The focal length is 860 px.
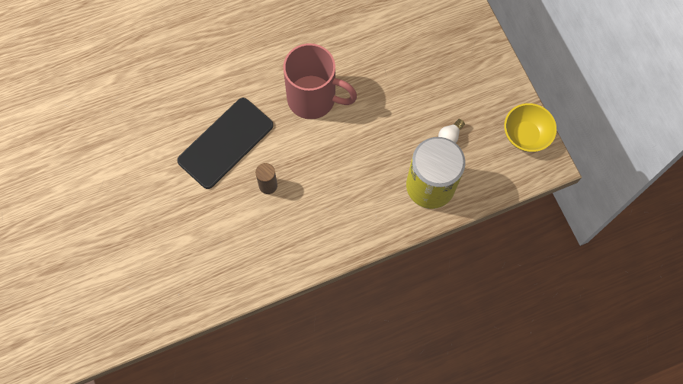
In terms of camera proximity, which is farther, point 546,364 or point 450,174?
point 546,364

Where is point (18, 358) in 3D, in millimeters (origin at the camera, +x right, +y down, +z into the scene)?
(-453, 234, 1204)

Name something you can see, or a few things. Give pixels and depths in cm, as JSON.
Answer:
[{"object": "can", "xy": [434, 172], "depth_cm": 118.1}, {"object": "phone", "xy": [225, 142], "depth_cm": 130.1}, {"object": "bulb", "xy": [452, 130], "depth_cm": 128.8}, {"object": "cylinder", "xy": [266, 178], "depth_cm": 122.8}]

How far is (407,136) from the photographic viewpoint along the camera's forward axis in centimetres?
131.6

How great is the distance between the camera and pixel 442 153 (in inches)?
46.85

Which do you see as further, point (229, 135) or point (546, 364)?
point (546, 364)

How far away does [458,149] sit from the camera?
1192mm

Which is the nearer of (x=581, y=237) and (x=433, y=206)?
(x=433, y=206)

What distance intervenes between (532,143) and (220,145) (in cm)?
47.5

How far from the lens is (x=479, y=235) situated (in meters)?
1.945

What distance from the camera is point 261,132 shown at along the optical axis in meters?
1.306

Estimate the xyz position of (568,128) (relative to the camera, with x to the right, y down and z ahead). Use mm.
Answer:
(466, -131, 1761)

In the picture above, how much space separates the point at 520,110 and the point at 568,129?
492 millimetres

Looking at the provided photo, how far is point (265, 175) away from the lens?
48.41 inches

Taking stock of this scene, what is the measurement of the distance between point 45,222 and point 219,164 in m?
0.269

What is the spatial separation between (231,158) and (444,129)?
32.4cm

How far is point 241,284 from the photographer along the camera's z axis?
124.0 centimetres

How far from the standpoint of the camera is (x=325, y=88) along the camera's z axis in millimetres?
1236
